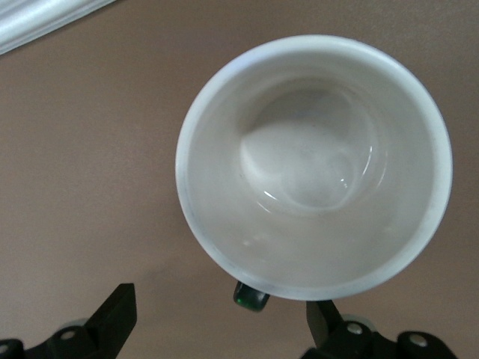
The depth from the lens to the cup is 16.9 centimetres.
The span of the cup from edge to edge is 10.5 centimetres.
